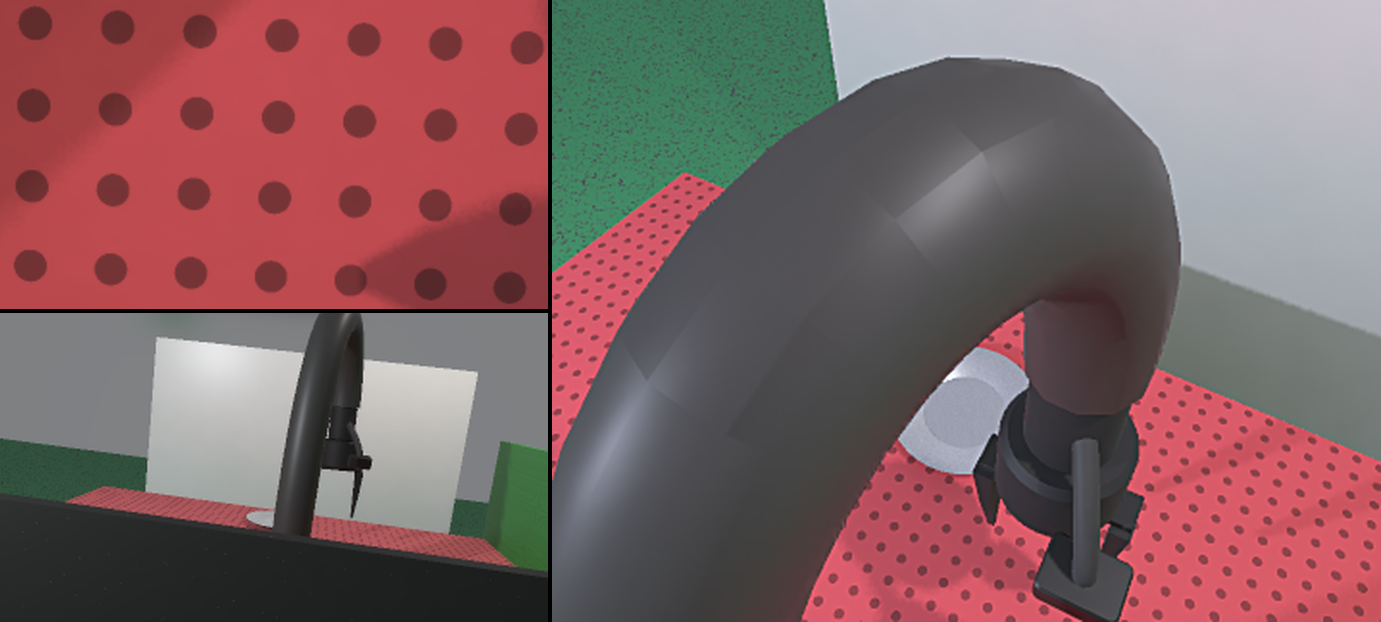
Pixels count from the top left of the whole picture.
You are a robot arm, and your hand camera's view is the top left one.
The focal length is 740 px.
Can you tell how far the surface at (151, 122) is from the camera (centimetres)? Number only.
19.4
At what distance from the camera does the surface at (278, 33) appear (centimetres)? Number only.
19.0
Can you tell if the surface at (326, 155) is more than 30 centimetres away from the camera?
No
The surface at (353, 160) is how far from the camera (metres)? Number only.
0.193
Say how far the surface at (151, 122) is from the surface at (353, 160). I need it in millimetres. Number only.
54
